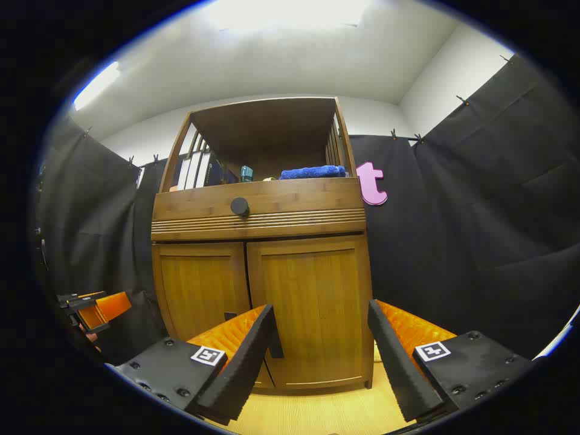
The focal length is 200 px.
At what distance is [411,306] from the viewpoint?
86.1 centimetres

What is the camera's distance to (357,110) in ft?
6.341

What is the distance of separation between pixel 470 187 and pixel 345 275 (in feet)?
3.183

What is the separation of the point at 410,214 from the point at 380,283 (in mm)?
509

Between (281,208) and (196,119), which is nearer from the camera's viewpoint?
(281,208)

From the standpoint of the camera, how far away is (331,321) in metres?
0.387

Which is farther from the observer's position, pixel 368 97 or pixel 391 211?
pixel 368 97

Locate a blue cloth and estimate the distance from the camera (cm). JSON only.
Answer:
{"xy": [313, 173], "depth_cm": 57.3}

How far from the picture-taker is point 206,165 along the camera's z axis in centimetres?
59.8

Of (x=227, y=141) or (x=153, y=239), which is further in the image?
(x=227, y=141)

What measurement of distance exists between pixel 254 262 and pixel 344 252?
0.685ft

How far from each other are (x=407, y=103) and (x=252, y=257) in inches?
111.21

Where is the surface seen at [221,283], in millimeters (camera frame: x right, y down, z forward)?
(-170, 178, 421)

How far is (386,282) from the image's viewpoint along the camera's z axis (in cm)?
93.7

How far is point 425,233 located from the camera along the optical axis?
0.959m

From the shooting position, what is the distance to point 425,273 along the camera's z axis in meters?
0.896

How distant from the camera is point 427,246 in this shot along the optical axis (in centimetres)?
93.6

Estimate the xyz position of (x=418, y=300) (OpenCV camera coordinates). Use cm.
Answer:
(75.2, 56.9, 85.8)
